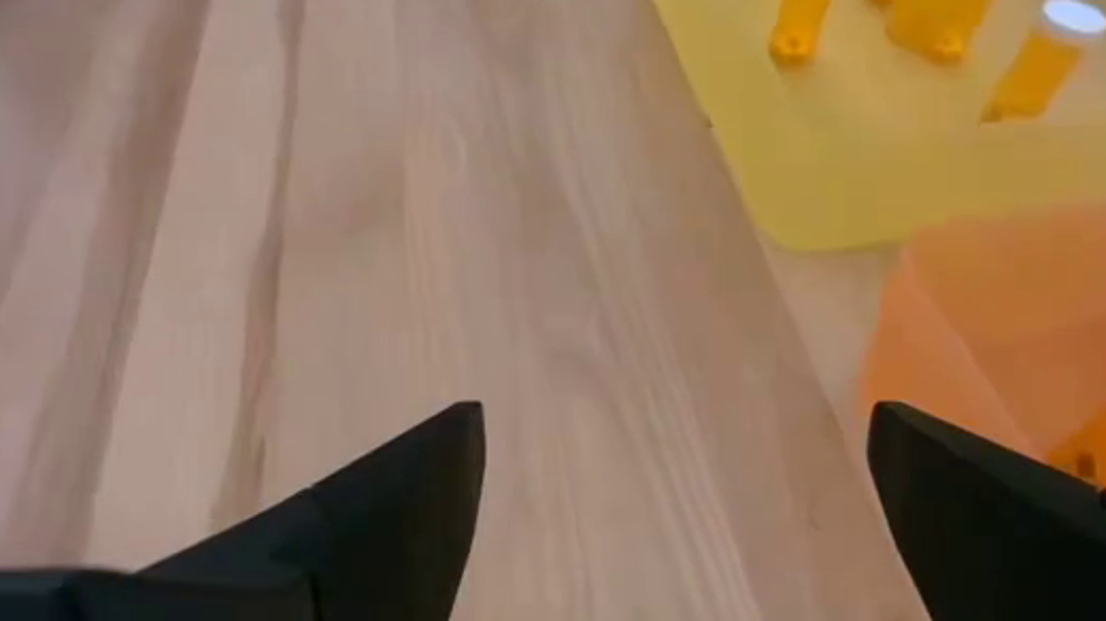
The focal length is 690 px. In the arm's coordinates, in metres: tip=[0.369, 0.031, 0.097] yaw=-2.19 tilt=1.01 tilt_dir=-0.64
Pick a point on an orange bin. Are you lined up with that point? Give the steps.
Orange bin: pixel (1028, 296)
Going straight down, the gripper lands at: (631, 609)
Offset right in the picture ≈ 0.143 m
Offset up in the picture ≈ 0.103 m
Picture right, in the arm's axes = (cos(yaw), sin(yaw)) = (cos(-2.19), sin(-2.19)) = (-0.580, -0.814)
Picture up, in the arm's axes = (-sin(yaw), cos(yaw)) = (0.814, -0.580)
Move = offset right × picture right + offset up × picture up = 0.143 × (-0.580, -0.814) + 0.103 × (0.814, -0.580) = (0.001, -0.176) m
Target = tip + move = (0.369, 0.031) + (0.001, -0.176) = (0.370, -0.145) m
Distance to move = √(0.001² + (-0.176)²) = 0.176 m
Lined up (within 0.02 m)? 0.176 ≥ 0.02, so no
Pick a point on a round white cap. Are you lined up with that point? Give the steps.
Round white cap: pixel (1077, 20)
Going straight down, the gripper lands at: (631, 609)
Offset right in the picture ≈ 0.185 m
Offset up in the picture ≈ 0.218 m
Picture right, in the arm's axes = (cos(yaw), sin(yaw)) = (cos(-2.19), sin(-2.19)) = (-0.580, -0.814)
Picture up, in the arm's axes = (-sin(yaw), cos(yaw)) = (0.814, -0.580)
Move = offset right × picture right + offset up × picture up = 0.185 × (-0.580, -0.814) + 0.218 × (0.814, -0.580) = (0.070, -0.277) m
Target = tip + move = (0.369, 0.031) + (0.070, -0.277) = (0.439, -0.246) m
Distance to move = √(0.070² + (-0.277)²) = 0.286 m
Lined up (within 0.02 m)? 0.286 ≥ 0.02, so no
